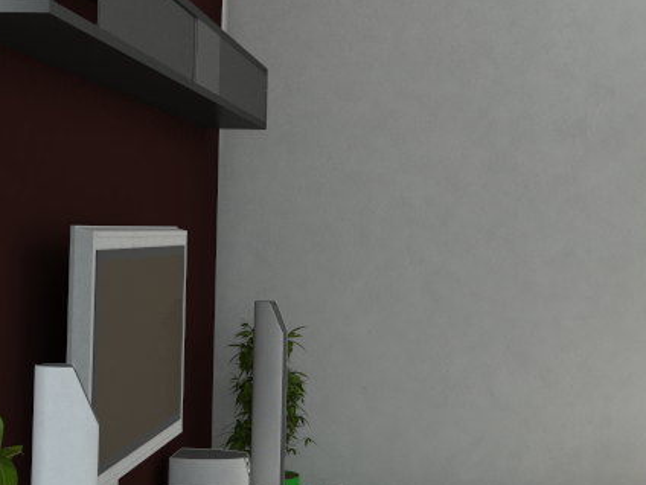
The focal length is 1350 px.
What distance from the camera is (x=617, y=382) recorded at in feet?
22.6

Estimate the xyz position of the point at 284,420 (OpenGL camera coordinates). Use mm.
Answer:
(-175, -798, -6161)

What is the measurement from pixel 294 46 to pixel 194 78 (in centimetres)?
227

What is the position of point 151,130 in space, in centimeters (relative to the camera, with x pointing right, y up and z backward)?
(-70, 46, -549)

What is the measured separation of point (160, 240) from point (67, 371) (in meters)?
1.65

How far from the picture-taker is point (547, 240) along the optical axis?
22.7ft

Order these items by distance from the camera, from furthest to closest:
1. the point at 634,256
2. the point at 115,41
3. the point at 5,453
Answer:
1. the point at 634,256
2. the point at 115,41
3. the point at 5,453

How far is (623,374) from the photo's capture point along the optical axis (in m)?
6.88

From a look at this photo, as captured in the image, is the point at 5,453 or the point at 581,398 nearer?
the point at 5,453

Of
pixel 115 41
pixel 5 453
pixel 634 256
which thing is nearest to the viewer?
pixel 5 453

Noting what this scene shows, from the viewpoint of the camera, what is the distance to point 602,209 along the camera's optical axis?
6.88m

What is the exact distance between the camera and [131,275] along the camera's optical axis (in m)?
4.39

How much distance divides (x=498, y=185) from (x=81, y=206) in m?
2.98

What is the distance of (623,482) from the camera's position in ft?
22.6

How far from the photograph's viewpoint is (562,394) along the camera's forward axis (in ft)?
22.7

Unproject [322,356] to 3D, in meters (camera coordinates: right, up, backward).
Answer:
(0.00, -0.58, -7.03)

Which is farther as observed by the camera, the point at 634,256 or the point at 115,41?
the point at 634,256

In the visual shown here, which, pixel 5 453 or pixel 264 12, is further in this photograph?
pixel 264 12

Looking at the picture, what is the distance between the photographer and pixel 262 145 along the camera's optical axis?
704 centimetres

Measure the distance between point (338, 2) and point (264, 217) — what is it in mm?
1188

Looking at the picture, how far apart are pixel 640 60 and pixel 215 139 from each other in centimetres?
222

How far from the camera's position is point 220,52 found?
5.30 m

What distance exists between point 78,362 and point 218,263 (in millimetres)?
3182
